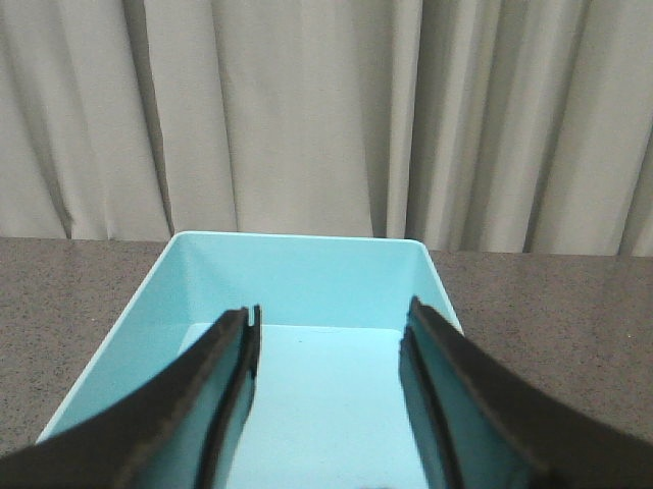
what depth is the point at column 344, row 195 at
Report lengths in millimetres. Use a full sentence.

The z-distance from the camera to the point at column 344, row 195 is 661 mm.

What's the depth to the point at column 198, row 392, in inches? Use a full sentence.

Looking through the camera, the point at column 198, row 392 is about 3.1 in away.

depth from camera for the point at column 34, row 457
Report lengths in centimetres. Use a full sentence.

The camera sees the point at column 34, row 457 at a depth of 6.2 cm.

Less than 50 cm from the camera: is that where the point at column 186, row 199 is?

No.

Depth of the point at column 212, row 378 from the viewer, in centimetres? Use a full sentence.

The camera is separated from the point at column 212, row 378 by 8.8 cm.

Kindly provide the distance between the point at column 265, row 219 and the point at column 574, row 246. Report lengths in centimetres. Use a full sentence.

A straight line from the point at column 265, row 219 to the point at column 574, row 246 would be 43.8 cm long.

